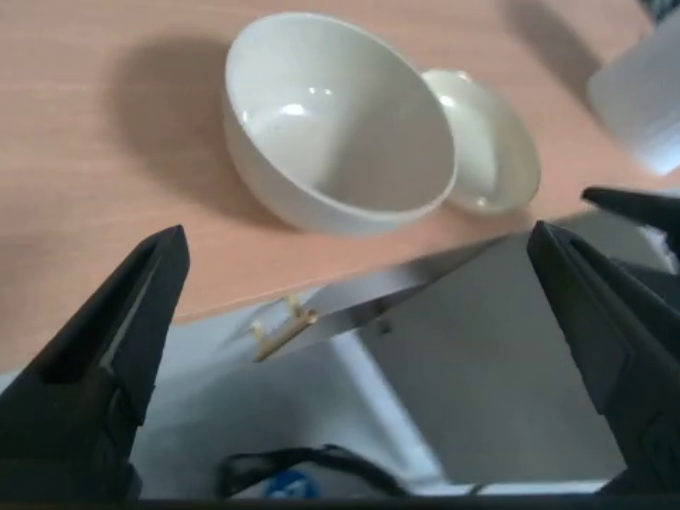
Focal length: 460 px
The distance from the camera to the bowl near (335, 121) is 31.0 cm.
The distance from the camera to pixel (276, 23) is 24.9 cm.
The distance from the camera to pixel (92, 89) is 25.2 cm.
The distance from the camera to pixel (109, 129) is 24.6 cm.
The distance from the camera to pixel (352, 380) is 114.8 cm.
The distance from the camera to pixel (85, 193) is 22.3 cm.
